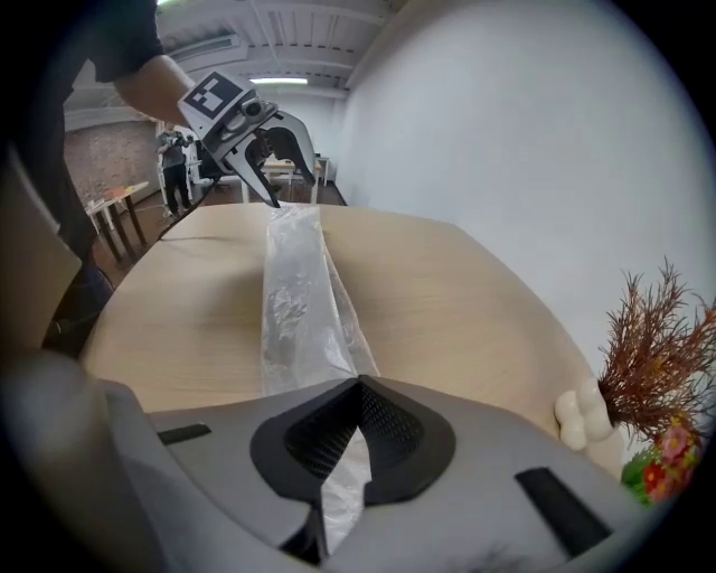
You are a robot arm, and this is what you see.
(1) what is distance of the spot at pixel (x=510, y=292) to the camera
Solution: 13.9 inches
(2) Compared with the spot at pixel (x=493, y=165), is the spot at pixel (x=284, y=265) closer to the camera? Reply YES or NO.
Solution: YES
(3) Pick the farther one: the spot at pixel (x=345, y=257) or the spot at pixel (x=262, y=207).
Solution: The spot at pixel (x=262, y=207)
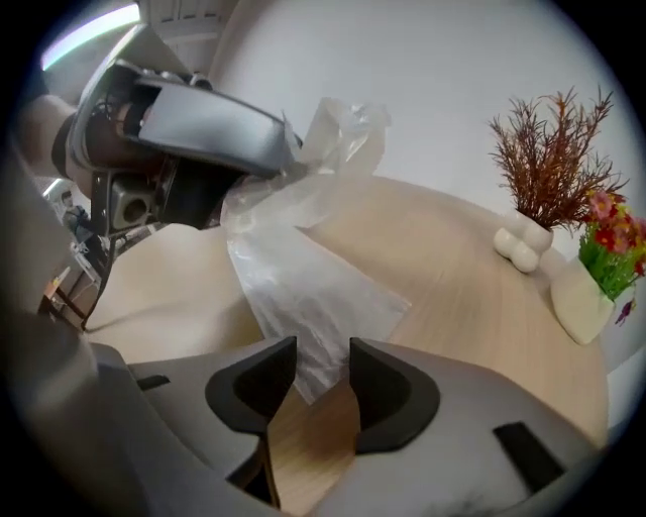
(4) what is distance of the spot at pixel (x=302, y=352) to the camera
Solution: 4.5 inches
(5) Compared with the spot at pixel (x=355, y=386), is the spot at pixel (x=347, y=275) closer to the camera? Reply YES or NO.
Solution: NO
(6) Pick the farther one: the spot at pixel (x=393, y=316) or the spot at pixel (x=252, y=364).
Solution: The spot at pixel (x=393, y=316)
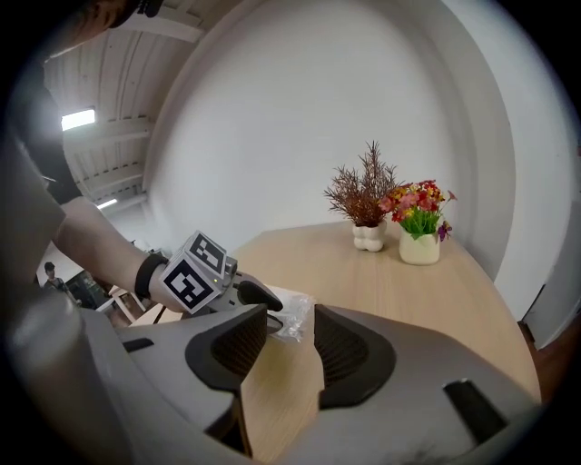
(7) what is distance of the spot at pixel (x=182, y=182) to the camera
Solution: 56.9 inches
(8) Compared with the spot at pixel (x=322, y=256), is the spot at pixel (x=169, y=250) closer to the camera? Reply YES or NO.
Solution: NO
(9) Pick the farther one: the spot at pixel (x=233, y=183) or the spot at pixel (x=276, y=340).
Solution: The spot at pixel (x=233, y=183)
